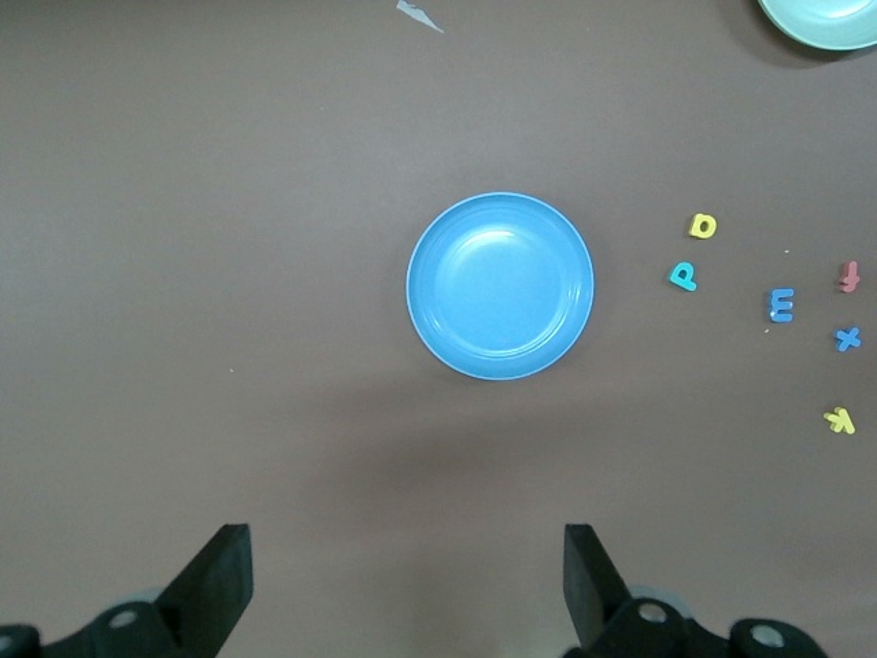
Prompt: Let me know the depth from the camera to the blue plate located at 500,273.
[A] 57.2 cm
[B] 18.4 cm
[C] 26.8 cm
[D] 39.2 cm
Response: [A] 57.2 cm

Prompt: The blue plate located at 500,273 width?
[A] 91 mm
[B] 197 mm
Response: [B] 197 mm

